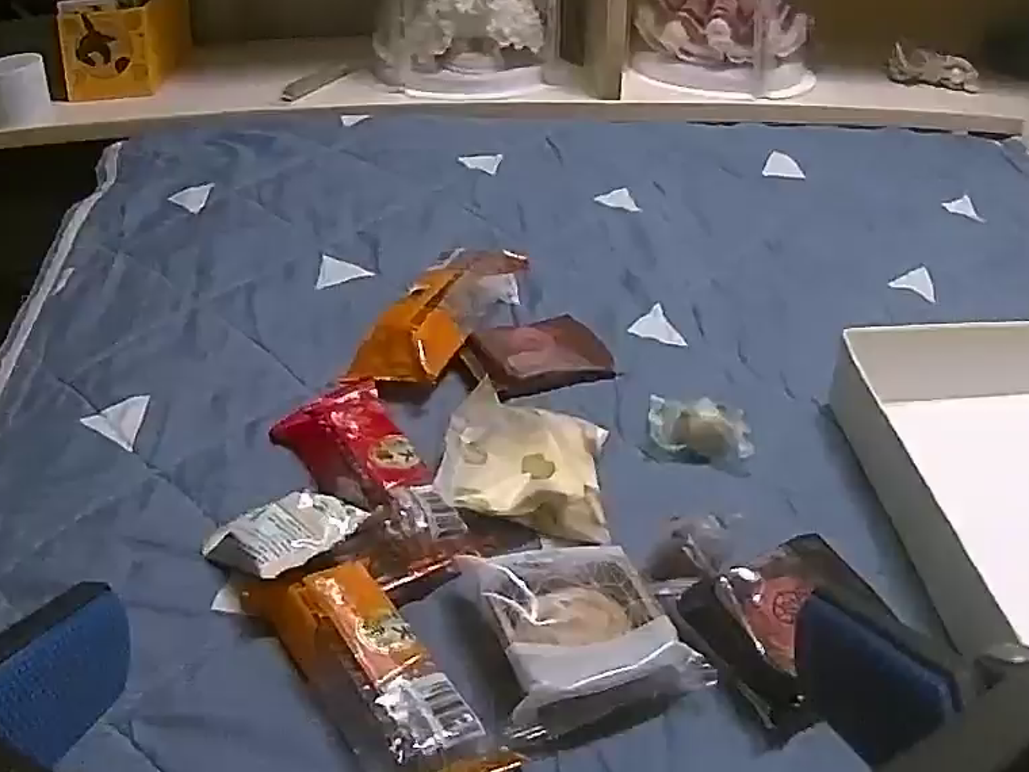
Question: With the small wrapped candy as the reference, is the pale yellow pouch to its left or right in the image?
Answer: left

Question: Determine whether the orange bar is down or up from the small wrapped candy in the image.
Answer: down

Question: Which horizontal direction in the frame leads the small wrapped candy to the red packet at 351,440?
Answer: left

